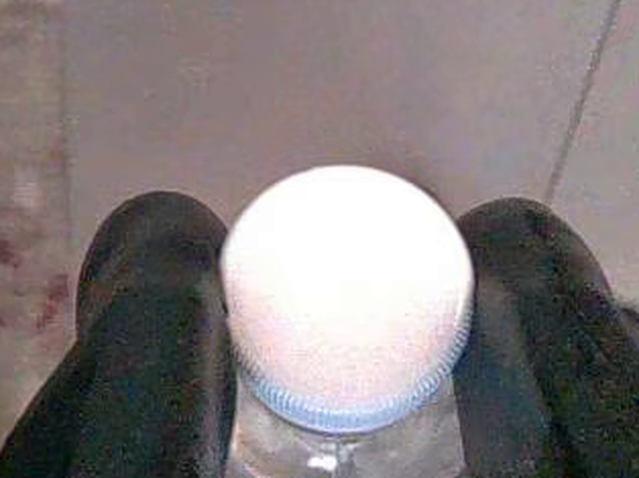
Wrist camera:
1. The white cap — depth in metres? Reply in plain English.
Seen from the camera, the white cap lies at a depth of 0.085 m.
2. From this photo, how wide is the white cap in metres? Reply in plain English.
The real width of the white cap is roughly 0.025 m.
